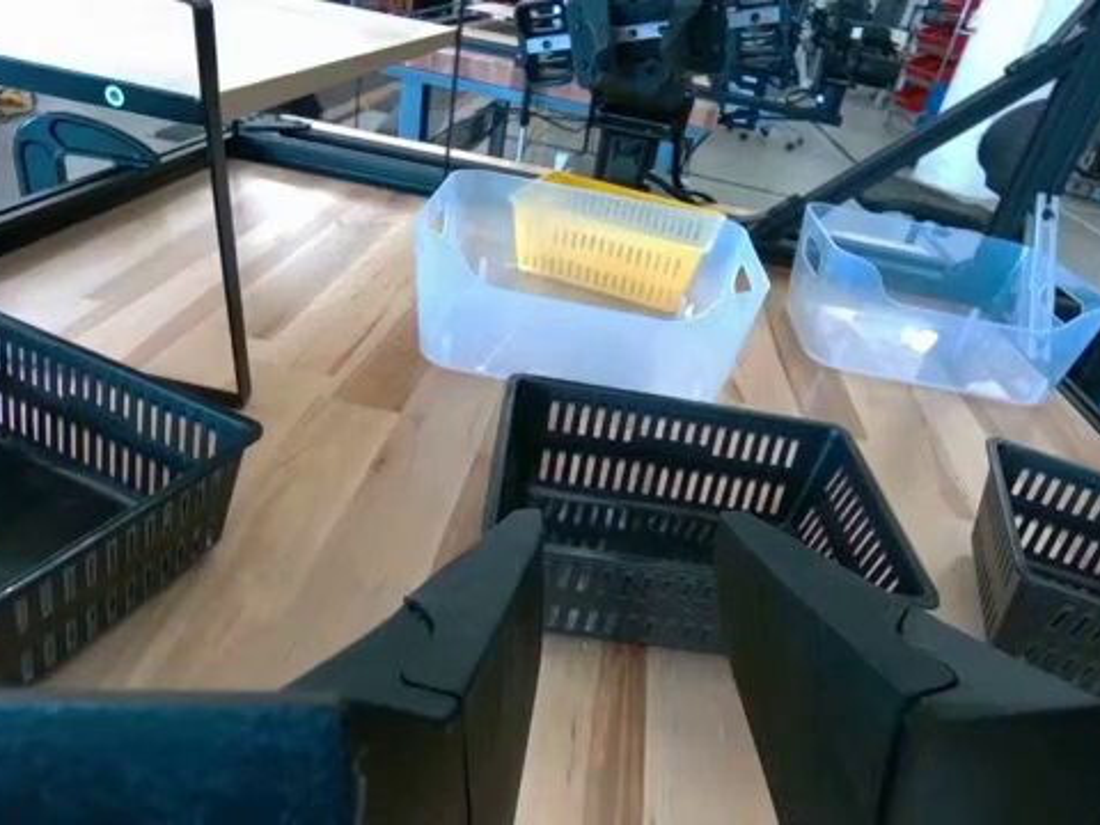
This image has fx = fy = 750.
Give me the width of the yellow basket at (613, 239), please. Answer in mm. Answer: 78 millimetres
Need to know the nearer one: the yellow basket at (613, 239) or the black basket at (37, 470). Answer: the black basket
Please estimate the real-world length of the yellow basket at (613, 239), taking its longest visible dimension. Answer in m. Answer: 0.136 metres
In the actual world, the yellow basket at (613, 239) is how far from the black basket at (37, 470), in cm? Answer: 36.8 centimetres
